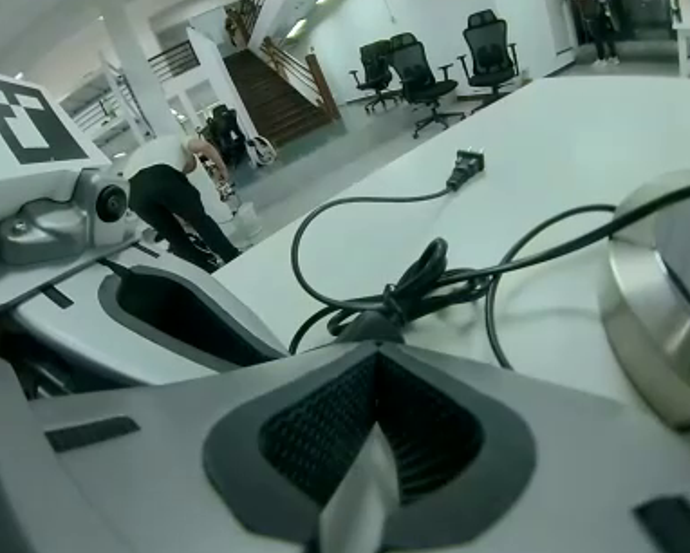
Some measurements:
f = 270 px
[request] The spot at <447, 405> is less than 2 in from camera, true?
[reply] No
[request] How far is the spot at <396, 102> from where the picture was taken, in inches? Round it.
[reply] 147 in
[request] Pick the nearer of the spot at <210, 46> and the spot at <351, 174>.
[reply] The spot at <351, 174>
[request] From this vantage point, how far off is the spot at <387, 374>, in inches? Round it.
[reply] 4 in
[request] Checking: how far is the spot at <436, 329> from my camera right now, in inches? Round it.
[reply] 5 in
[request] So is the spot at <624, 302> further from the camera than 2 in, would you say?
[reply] Yes
